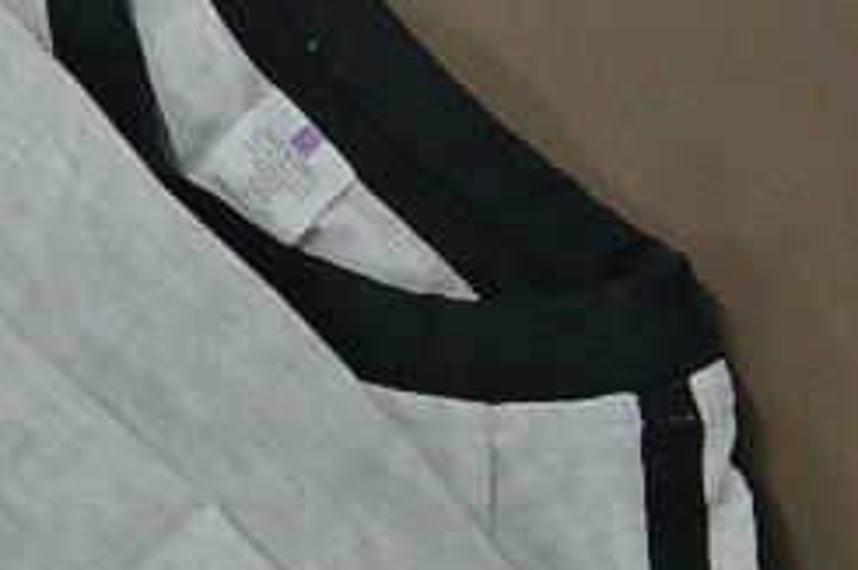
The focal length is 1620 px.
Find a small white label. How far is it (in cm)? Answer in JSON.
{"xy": [271, 166], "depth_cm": 33.4}
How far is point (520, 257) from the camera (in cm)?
31.5
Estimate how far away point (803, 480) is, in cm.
29.9
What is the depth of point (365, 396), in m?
0.325
